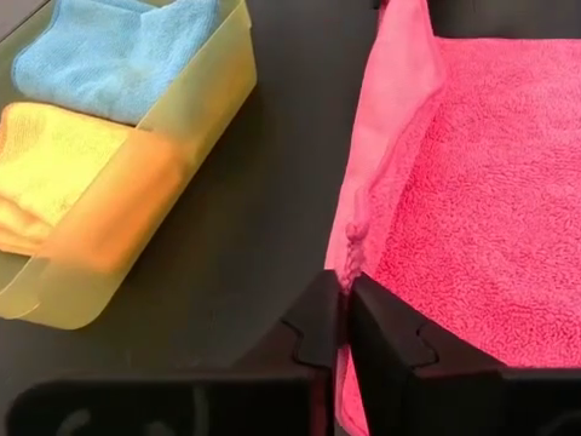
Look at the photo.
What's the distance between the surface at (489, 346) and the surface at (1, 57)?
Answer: 38.6 cm
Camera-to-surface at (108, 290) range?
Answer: 24.1 cm
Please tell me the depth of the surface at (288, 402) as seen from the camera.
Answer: 3.5 cm
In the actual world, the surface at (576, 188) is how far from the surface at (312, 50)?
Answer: 22.7 cm
